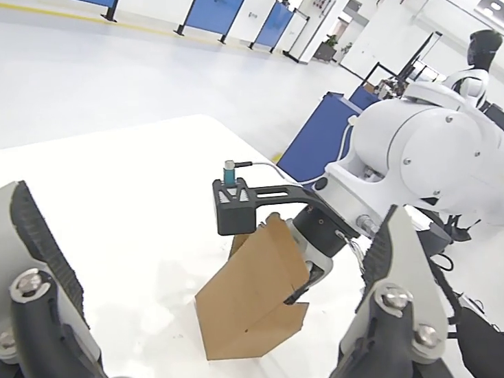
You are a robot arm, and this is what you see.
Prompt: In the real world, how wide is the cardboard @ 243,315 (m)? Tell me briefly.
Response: Probably around 0.107 meters.

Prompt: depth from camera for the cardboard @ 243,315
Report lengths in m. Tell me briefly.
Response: Somewhere near 0.334 meters.

